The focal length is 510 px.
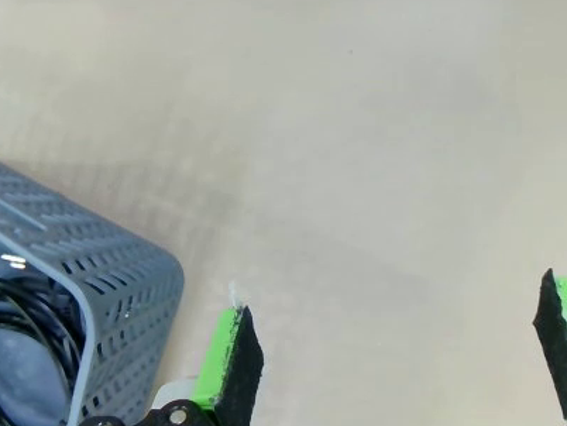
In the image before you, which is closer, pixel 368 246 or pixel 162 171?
pixel 368 246

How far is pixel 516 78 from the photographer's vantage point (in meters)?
0.278

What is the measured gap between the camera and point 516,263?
286 mm

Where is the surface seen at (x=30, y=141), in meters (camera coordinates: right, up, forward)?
(-0.189, 0.051, 0.347)

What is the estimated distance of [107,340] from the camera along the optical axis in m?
0.223

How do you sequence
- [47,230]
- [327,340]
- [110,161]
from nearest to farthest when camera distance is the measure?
1. [47,230]
2. [327,340]
3. [110,161]

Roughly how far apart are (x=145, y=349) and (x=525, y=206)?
242 millimetres

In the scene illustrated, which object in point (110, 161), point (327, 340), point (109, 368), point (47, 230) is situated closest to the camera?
point (109, 368)

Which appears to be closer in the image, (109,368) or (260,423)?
(109,368)

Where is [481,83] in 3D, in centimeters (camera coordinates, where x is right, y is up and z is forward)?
(11.8, 7.7, 28.3)

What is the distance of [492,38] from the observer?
0.917ft

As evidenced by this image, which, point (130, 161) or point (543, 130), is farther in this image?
point (130, 161)

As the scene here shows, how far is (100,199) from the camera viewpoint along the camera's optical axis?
0.336 m

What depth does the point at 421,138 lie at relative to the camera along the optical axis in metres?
0.292

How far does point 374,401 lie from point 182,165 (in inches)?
7.63

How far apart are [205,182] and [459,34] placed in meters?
0.182

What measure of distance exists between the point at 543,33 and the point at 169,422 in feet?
0.975

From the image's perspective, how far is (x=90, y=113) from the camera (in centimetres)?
33.4

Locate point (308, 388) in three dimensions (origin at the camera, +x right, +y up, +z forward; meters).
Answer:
(0.015, -0.113, 0.316)

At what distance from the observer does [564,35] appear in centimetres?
27.0

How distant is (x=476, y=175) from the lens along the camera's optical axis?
28.8 centimetres

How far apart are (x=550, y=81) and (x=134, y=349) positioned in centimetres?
29.0
